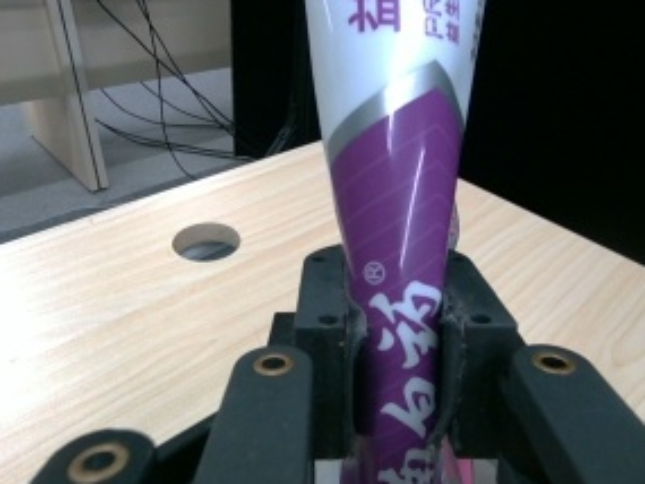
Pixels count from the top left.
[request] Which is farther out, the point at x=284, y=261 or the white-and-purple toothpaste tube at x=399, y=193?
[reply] the point at x=284, y=261
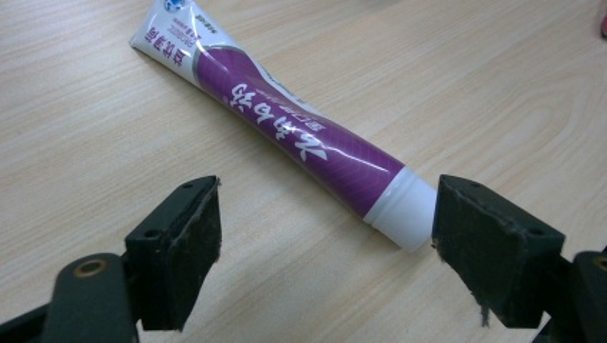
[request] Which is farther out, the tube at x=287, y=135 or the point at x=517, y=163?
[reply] the point at x=517, y=163
